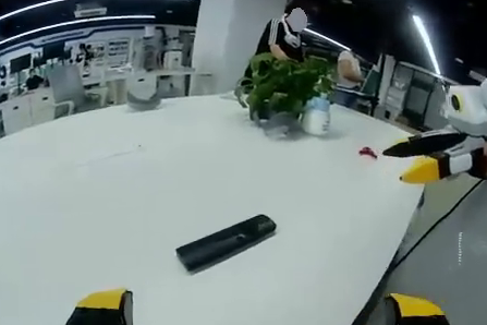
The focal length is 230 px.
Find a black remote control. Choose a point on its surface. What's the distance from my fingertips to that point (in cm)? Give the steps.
Where the fingertips would meet: pixel (257, 268), depth ≈ 12.4 cm
Black remote control: pixel (226, 243), depth ≈ 29.7 cm
Ahead = object depth − fingertip depth = 29.7 − 12.4 = 17.3 cm
Right of the fingertips ≈ -4.5 cm
Down from the fingertips ≈ 3.5 cm
Distance = √(ahead² + right² + down²) = √(17.3² + (-4.5)² + 3.5²) = 18.2 cm
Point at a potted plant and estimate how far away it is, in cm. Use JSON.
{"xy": [279, 86], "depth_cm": 76.0}
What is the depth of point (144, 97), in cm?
84.6
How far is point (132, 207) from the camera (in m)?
0.345
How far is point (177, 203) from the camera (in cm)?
37.7
